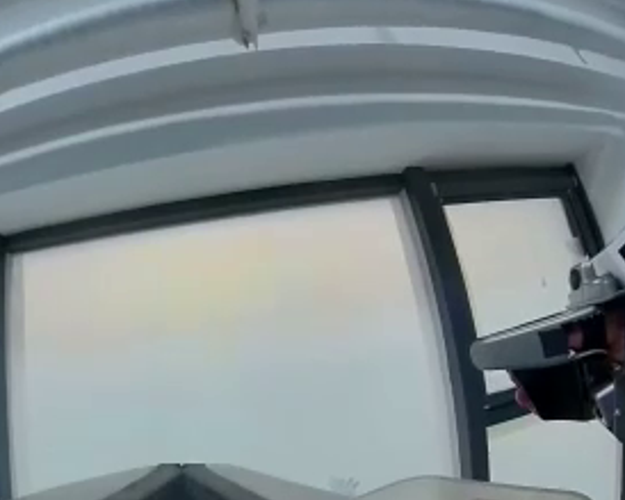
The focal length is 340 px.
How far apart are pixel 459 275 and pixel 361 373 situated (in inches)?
19.03

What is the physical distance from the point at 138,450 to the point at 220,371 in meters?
0.390

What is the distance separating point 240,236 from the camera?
1.228 meters

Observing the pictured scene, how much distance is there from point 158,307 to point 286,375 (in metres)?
0.491

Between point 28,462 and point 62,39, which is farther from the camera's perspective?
point 28,462

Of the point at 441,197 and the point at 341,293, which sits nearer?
the point at 341,293

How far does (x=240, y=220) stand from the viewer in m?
1.249

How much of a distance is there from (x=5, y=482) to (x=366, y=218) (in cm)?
163.2

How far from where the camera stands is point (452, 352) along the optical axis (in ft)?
3.882

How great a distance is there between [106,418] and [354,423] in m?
0.834

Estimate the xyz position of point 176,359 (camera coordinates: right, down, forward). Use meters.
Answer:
(-0.428, 0.362, 1.032)

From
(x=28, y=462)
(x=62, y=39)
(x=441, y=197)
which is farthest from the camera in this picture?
(x=441, y=197)

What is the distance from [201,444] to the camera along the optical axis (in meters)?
0.959

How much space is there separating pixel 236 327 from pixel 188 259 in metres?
0.298

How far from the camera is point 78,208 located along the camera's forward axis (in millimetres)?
1000

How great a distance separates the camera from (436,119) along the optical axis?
113.9 cm

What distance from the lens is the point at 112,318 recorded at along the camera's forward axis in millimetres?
1025

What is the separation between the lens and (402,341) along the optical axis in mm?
1229

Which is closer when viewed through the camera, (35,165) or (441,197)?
(35,165)

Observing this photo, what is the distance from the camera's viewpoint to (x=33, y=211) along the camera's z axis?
2.973 ft

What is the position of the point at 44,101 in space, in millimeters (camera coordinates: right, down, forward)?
(-761, -495, 804)

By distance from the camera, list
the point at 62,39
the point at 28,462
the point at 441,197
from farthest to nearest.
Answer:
the point at 441,197 → the point at 28,462 → the point at 62,39

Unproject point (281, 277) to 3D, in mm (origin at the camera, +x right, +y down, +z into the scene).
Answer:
(-103, 93, 1208)
